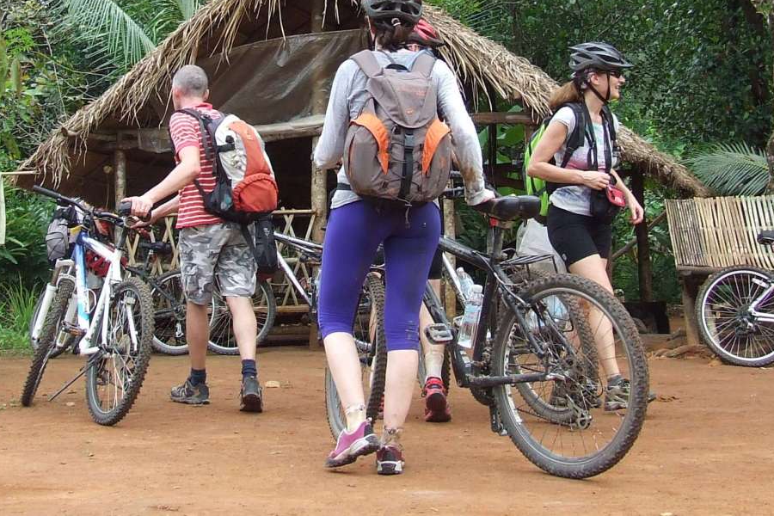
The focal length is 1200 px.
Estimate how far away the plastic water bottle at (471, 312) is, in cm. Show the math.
Opposite edges: (462, 267), (461, 347)
Real span ~ 34.9 cm
Apparent span = sqrt((462 - 461)**2 + (347 - 267)**2) = 80 px
Depth = focal length * real span / apparent span = 1200 * 34.9 / 80 = 523.5 cm
